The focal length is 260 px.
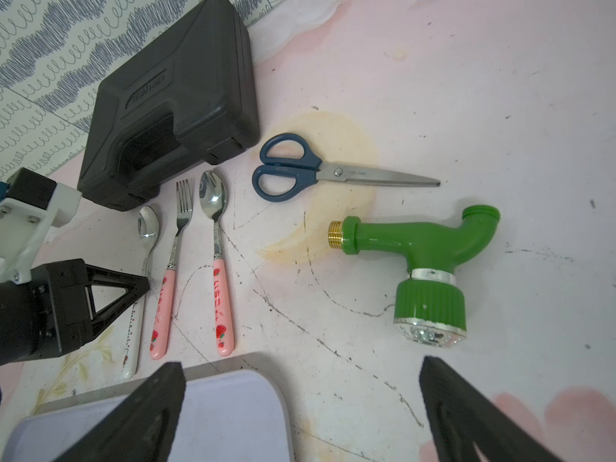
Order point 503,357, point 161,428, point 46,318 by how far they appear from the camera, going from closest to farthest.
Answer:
point 161,428, point 503,357, point 46,318

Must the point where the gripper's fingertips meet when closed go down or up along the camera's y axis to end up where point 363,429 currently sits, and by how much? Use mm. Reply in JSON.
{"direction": "down", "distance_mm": 71}

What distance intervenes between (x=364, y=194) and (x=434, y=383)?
15.0 cm

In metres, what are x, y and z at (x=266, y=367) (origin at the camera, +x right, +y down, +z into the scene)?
(-0.034, 0.103, 0.209)

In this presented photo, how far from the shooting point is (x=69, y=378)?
11.94 inches

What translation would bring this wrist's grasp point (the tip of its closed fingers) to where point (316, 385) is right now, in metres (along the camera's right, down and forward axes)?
(0.009, 0.056, 0.094)

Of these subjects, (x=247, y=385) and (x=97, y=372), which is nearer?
(x=247, y=385)

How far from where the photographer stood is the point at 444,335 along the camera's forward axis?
0.469ft

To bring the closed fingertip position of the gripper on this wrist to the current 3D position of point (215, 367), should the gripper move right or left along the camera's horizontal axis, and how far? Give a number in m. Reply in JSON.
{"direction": "left", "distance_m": 0.079}

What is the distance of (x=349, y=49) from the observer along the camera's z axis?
10.75 inches

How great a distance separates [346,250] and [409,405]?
0.099m

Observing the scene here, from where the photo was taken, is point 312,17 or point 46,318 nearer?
point 46,318

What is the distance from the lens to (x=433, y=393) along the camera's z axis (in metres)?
0.089

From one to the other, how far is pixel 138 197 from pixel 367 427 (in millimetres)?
336

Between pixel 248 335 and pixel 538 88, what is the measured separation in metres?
0.283

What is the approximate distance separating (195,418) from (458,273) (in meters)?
0.235

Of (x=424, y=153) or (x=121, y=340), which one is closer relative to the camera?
(x=424, y=153)

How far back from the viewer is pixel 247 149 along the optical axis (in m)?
0.291

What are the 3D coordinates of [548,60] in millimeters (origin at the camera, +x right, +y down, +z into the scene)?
(174, -115, 192)

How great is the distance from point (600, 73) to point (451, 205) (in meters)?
0.122

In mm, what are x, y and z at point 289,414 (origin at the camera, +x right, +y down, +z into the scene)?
(-14, 126, 192)

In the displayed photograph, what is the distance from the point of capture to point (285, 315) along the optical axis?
0.707 feet

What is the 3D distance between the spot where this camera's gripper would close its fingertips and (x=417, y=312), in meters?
0.080

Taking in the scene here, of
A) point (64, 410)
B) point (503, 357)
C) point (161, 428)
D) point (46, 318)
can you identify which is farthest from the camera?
point (64, 410)

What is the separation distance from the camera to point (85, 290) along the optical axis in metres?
0.224

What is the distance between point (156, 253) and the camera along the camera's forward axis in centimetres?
30.4

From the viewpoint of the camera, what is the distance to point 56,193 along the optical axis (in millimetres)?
231
